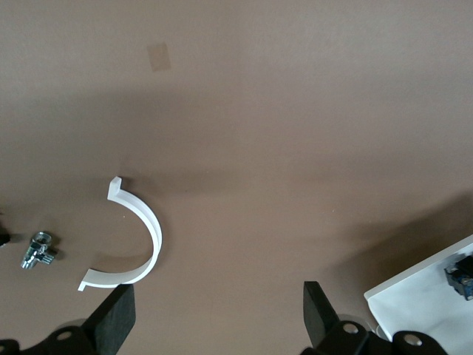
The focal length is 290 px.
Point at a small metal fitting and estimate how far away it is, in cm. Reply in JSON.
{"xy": [37, 250], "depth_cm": 41.0}
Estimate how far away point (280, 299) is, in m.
0.487
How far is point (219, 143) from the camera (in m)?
0.382
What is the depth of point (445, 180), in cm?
41.7
